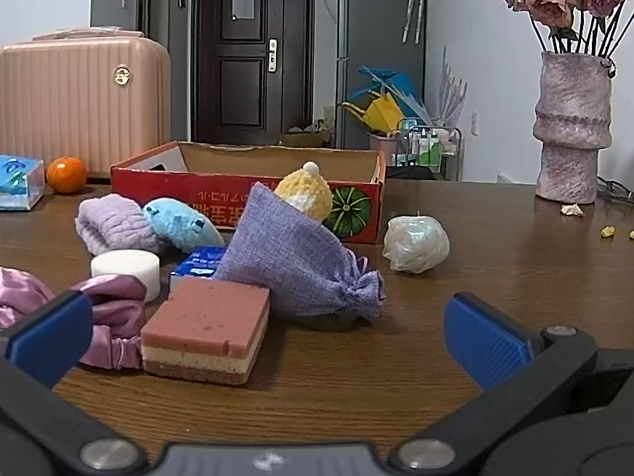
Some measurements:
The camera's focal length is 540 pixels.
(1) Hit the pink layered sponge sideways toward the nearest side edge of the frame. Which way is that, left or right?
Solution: Left.
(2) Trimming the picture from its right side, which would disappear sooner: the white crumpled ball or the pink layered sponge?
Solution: The white crumpled ball.
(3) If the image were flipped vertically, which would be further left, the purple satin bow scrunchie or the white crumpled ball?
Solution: The purple satin bow scrunchie.
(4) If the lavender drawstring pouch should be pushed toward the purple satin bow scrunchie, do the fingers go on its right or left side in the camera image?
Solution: Right.
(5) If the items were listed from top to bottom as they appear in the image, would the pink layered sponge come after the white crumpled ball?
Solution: Yes.
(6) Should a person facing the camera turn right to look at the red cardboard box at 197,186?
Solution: Yes.
